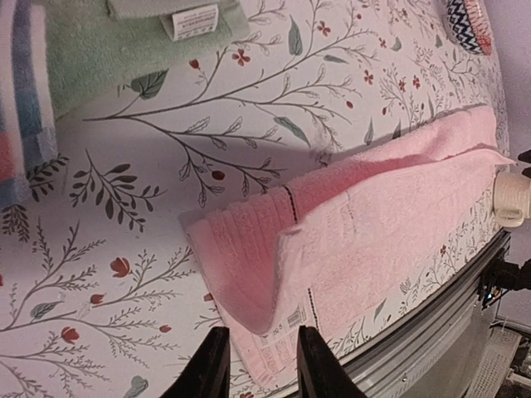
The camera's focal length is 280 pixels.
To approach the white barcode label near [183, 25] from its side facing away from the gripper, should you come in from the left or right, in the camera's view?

left

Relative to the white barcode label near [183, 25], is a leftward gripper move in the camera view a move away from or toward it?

toward

